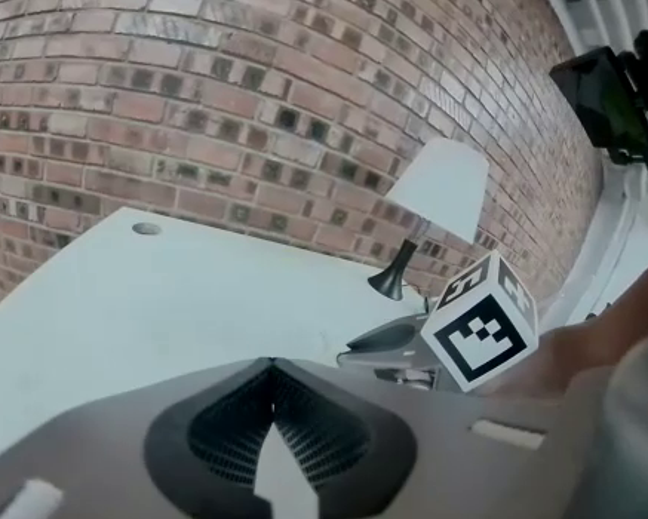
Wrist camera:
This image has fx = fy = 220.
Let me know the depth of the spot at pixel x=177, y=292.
That's 247mm.
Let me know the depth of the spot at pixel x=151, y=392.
That's 56mm.
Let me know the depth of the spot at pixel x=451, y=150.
That's 399mm.
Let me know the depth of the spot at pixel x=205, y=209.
That's 454mm.
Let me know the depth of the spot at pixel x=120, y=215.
That's 326mm.
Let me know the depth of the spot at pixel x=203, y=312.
That's 245mm.
